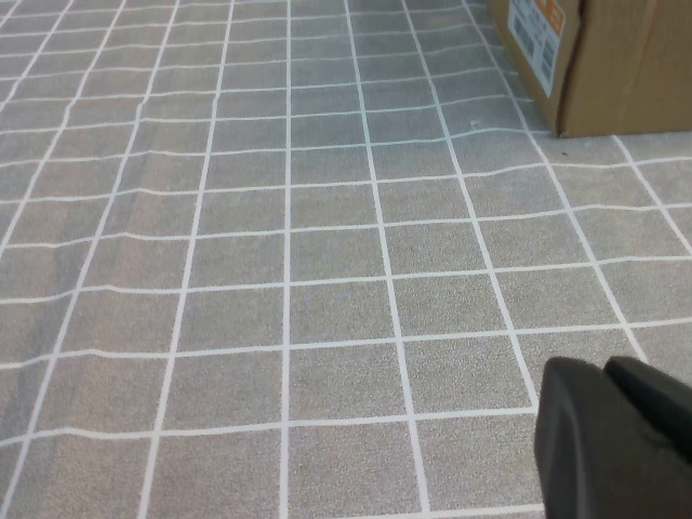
what depth is pixel <602, 495> at
Roughly is fine.

0.07 meters

What's the z-distance of pixel <594, 358> from the camera? Roughly is fine.

0.27 meters

Depth estimate for pixel <318, 373>, please. Roughly is fine.

0.27 meters

Where along the depth axis is pixel <466, 492>, counting from the camera? Roughly is fine.

0.23 meters

How far is pixel <76, 503> from where the picture was taken? Roughly is fine.

0.24 meters

